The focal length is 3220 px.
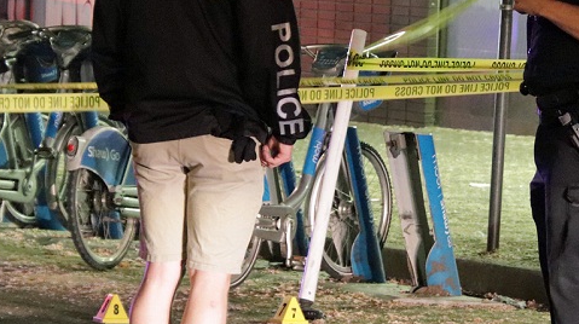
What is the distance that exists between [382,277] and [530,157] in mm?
9533

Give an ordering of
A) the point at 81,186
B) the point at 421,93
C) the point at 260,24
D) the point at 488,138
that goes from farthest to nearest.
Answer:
the point at 488,138
the point at 81,186
the point at 421,93
the point at 260,24

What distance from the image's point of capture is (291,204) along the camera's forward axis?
1598cm

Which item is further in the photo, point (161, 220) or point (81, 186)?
point (81, 186)

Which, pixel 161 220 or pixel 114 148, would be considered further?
pixel 114 148

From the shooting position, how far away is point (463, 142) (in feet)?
91.2

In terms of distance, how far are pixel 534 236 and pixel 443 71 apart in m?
3.09

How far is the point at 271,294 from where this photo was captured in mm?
15669

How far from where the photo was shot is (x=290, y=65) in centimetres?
952

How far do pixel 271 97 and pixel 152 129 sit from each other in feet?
1.18

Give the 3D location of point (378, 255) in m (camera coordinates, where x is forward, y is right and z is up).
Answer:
(16.54, 0.46, -0.48)

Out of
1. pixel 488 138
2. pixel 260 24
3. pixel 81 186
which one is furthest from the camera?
pixel 488 138

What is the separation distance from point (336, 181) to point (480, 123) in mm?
13877

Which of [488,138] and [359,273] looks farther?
[488,138]

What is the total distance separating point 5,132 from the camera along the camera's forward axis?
18.4 meters

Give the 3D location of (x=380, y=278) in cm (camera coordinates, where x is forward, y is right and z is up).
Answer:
(1653, 46, -60)

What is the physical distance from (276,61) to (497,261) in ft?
23.6

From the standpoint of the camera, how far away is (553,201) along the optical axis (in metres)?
10.1

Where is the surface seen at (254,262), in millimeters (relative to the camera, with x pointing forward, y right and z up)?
(16310, -177, -509)

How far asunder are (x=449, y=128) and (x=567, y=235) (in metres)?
19.6

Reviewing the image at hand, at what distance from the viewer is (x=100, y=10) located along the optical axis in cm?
959

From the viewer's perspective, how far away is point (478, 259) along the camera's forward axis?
16710 millimetres

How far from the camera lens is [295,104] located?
31.3 ft
